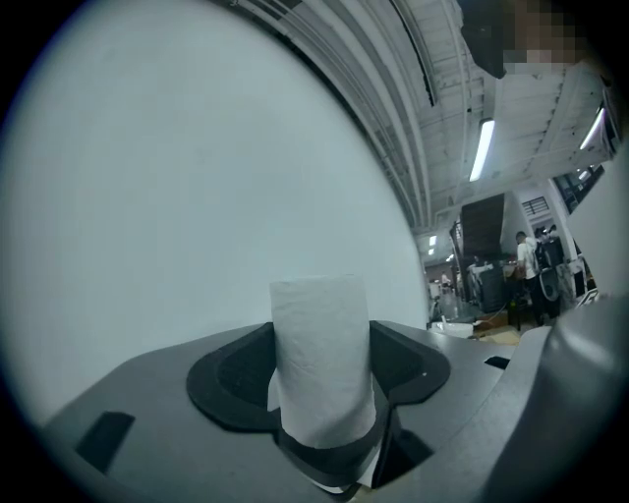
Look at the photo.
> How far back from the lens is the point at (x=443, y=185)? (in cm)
The point at (x=443, y=185) sits about 223.9 centimetres away.
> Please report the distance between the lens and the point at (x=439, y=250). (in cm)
458.6 centimetres.
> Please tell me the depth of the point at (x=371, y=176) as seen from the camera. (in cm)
83.6 centimetres, roughly.
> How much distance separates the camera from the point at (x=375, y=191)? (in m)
The depth is 0.809 metres.
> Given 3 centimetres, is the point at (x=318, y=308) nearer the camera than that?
no
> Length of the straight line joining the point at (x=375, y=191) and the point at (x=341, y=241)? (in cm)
They're about 68.3 centimetres apart.
